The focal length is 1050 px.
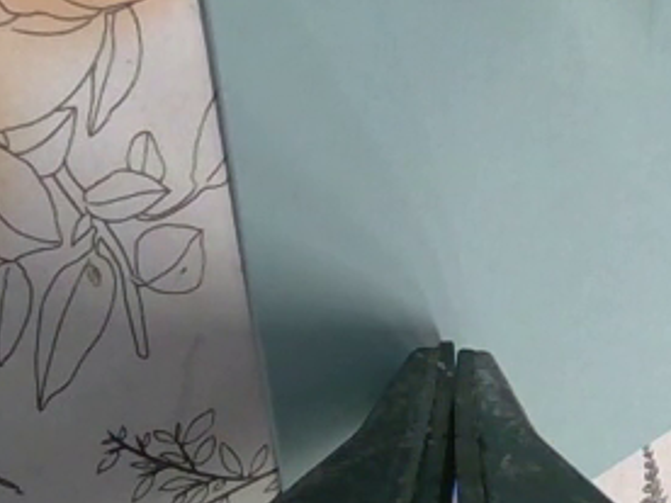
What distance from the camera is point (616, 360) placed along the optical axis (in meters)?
0.180

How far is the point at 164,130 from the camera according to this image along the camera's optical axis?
120 millimetres

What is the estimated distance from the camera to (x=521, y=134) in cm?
15.3

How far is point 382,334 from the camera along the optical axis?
14.6 cm

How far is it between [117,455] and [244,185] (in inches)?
1.37

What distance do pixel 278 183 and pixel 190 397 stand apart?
1.10 inches

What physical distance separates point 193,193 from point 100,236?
0.46 inches

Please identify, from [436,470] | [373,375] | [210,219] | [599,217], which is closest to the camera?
[436,470]

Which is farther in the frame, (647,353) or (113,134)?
(647,353)

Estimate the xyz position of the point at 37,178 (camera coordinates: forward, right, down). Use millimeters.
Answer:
(113, -30, -8)

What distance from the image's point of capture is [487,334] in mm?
159

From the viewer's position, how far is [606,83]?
0.529 feet

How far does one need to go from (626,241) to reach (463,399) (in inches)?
2.67

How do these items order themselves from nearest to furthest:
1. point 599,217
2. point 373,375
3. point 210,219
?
1. point 210,219
2. point 373,375
3. point 599,217

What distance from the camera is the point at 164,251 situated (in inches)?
4.85

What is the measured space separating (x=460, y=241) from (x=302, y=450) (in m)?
0.037

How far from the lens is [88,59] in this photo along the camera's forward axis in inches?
4.44

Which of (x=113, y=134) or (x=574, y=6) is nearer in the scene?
(x=113, y=134)

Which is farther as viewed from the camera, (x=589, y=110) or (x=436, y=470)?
(x=589, y=110)

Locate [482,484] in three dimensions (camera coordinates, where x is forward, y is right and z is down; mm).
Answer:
(92, 13, 21)

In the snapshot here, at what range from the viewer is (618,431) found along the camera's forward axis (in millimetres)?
186

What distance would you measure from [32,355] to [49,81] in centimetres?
2.9

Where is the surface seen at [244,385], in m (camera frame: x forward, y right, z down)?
(0.134, -0.011, 0.017)
